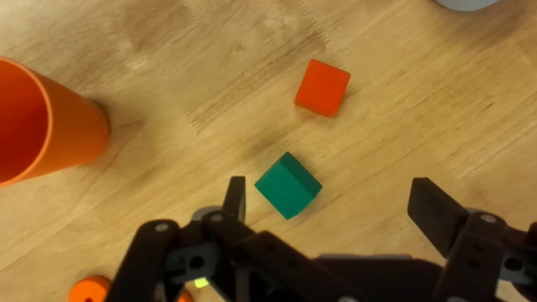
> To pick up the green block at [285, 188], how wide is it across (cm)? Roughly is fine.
4 cm.
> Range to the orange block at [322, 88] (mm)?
230 mm.
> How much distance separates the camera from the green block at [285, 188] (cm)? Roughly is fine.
22 cm.
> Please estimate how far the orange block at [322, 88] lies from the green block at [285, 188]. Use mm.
79 mm.
